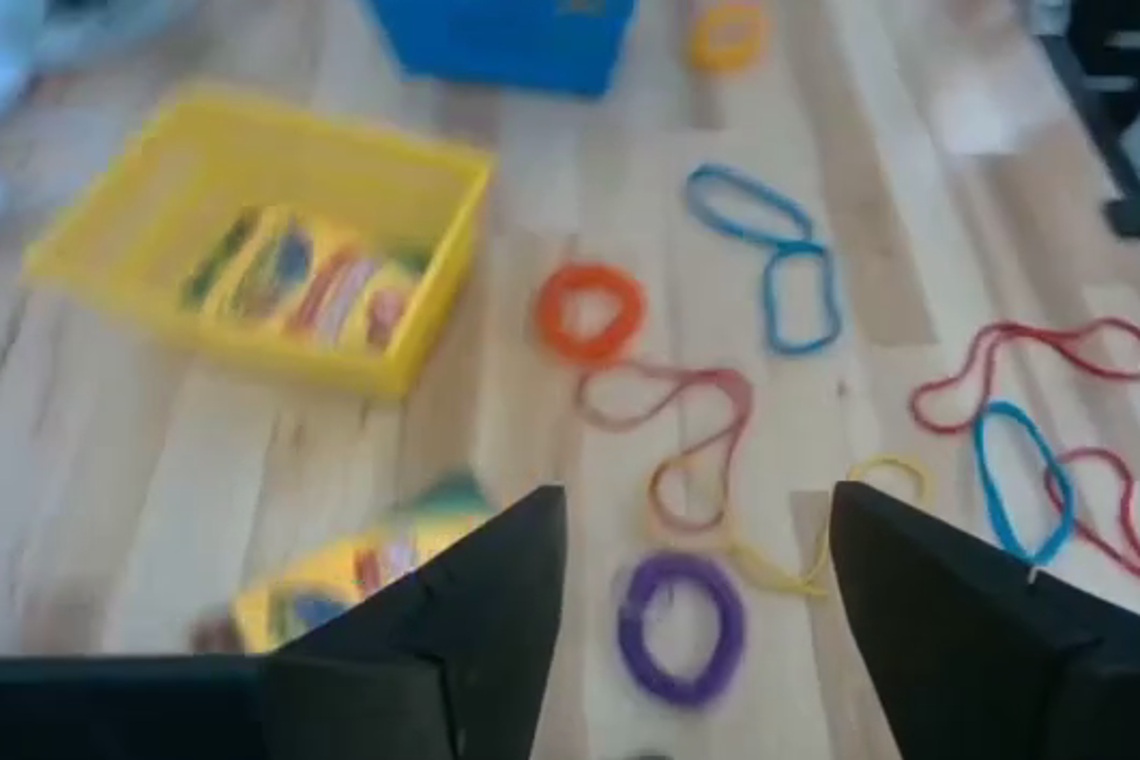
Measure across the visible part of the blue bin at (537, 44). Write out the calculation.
Physical size ≈ 13.3 cm
Edge pixels: (393, 48), (619, 48)
Apparent size = 619 - 393 = 226 px
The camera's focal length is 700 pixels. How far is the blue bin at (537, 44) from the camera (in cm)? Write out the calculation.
Distance from the camera = focal length * physical size / apparent size = 700 * 13.3 / 226 = 41.2 cm
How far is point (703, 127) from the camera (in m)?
0.409
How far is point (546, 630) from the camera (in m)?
0.089
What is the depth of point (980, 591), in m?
0.069
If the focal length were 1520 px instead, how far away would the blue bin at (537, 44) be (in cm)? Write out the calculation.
Distance from the camera = focal length * physical size / apparent size = 1520 * 13.3 / 226 = 89.5 cm
